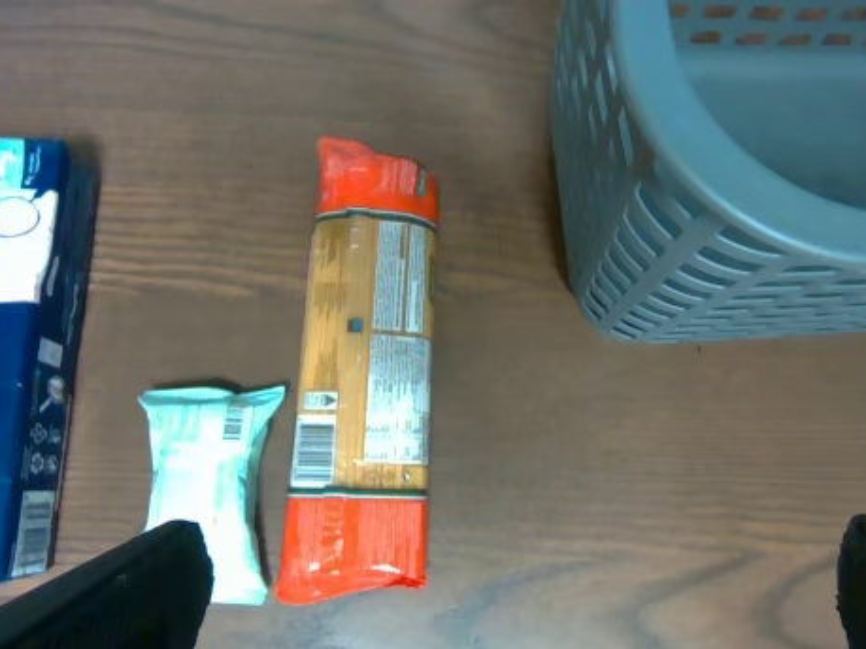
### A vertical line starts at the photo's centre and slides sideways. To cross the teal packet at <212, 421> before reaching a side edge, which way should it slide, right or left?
left

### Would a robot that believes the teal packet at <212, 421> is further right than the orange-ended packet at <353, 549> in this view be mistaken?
yes

